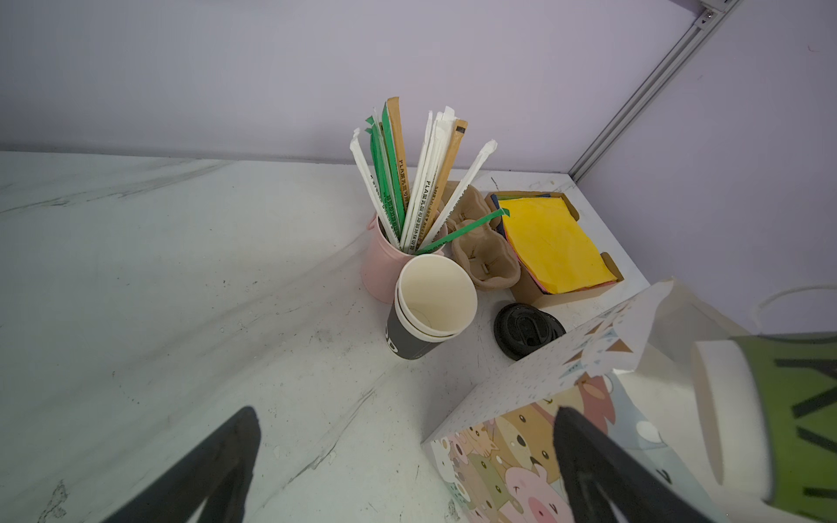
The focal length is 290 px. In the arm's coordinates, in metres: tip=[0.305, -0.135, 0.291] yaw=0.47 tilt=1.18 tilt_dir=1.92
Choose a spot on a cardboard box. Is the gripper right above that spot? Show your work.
Cardboard box: pixel (527, 293)
Spot straight below the gripper: (334, 487)
Offset right in the image ≈ 0.266 m
Offset up in the image ≈ 0.241 m
Image right, in the arm's axes = (cos(yaw), sin(yaw)) = (cos(0.47), sin(0.47)) = (0.892, 0.453)
Image up, in the arm's axes = (-sin(yaw), cos(yaw)) = (-0.453, 0.892)
Move = offset right × image right + offset up × image up = 0.266 × (0.892, 0.453) + 0.241 × (-0.453, 0.892) = (0.128, 0.335) m
New position = tip + move = (0.305, -0.135) + (0.128, 0.335) = (0.433, 0.200) m
Length of the move = √(0.128² + 0.335²) = 0.359 m
Lined up (within 0.02 m)? 0.359 ≥ 0.02, so no
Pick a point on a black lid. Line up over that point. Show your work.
Black lid: pixel (527, 327)
Spot straight below the gripper: (334, 487)
Offset right in the image ≈ 0.253 m
Offset up in the image ≈ 0.184 m
Image right, in the arm's axes = (cos(yaw), sin(yaw)) = (cos(0.47), sin(0.47)) = (0.892, 0.453)
Image up, in the arm's axes = (-sin(yaw), cos(yaw)) = (-0.453, 0.892)
Move = offset right × image right + offset up × image up = 0.253 × (0.892, 0.453) + 0.184 × (-0.453, 0.892) = (0.142, 0.279) m
New position = tip + move = (0.305, -0.135) + (0.142, 0.279) = (0.447, 0.144) m
Length of the move = √(0.142² + 0.279²) = 0.313 m
Lined up before the move (within 0.02 m)? 0.313 ≥ 0.02, so no
